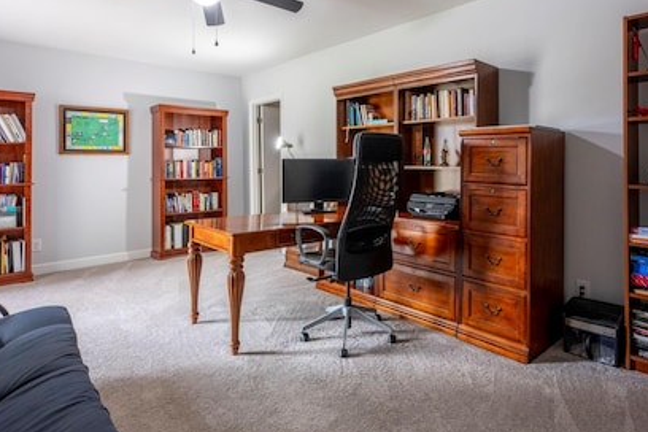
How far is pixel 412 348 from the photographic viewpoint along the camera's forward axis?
2.70 m

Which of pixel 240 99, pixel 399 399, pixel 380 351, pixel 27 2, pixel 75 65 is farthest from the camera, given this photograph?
pixel 240 99

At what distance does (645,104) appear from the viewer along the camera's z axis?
2.27m

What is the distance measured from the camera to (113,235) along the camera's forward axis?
207 inches

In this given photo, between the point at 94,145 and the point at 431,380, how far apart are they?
458 centimetres

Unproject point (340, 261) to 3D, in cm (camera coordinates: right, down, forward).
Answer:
(12, 27, 265)

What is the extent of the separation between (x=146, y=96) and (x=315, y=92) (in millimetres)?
2190

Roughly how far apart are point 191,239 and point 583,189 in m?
2.85

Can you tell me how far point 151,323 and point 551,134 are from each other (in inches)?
124

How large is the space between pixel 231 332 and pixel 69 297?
6.73 feet

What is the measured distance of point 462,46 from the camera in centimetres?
319

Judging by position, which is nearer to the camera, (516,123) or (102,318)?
(516,123)

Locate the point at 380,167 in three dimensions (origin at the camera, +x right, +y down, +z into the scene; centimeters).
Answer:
(39, -33, 266)

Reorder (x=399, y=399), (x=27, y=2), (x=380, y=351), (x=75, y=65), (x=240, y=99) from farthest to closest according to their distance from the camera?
(x=240, y=99), (x=75, y=65), (x=27, y=2), (x=380, y=351), (x=399, y=399)

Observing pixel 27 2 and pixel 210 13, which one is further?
pixel 27 2

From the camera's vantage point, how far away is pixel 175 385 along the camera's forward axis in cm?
242

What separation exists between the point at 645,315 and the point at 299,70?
427 centimetres

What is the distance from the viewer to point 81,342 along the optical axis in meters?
3.01

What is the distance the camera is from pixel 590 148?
2.53 metres

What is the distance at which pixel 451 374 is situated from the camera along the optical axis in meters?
2.38

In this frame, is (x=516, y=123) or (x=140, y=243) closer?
(x=516, y=123)

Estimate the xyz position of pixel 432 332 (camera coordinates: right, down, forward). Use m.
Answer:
(0.79, 0.81, 2.92)

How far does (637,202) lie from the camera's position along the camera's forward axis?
2340 mm
